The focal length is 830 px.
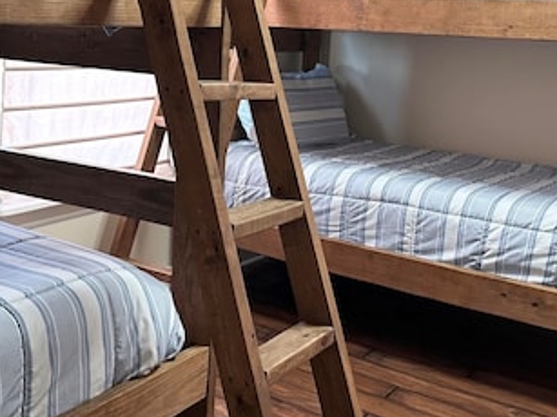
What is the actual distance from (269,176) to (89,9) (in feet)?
1.76

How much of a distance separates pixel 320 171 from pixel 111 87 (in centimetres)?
82

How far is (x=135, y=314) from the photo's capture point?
1633mm

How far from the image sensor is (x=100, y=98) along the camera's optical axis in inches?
116

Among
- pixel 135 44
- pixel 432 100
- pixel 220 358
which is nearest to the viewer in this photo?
pixel 220 358

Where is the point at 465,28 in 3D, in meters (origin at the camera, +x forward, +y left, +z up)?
(2.60, -0.59, 0.57)

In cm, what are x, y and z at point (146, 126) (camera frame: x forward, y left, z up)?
(316, 51, 32)

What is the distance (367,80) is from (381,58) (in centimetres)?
12

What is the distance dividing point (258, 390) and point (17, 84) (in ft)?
5.22

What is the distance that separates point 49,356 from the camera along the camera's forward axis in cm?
146

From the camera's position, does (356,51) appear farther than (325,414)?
Yes

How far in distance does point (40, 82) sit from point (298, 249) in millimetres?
1373

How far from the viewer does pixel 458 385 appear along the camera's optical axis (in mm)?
2671

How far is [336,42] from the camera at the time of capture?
148 inches

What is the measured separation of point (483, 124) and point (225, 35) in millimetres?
1967

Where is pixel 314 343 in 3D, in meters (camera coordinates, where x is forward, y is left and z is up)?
(1.62, -0.07, -0.25)

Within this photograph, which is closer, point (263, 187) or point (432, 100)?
point (263, 187)

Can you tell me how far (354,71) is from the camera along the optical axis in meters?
3.74

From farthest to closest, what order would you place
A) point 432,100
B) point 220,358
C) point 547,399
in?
point 432,100 → point 547,399 → point 220,358

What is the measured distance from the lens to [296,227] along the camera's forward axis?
66.8 inches

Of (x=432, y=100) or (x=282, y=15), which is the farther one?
(x=432, y=100)

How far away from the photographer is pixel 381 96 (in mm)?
3685

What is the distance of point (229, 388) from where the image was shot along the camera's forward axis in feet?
4.80
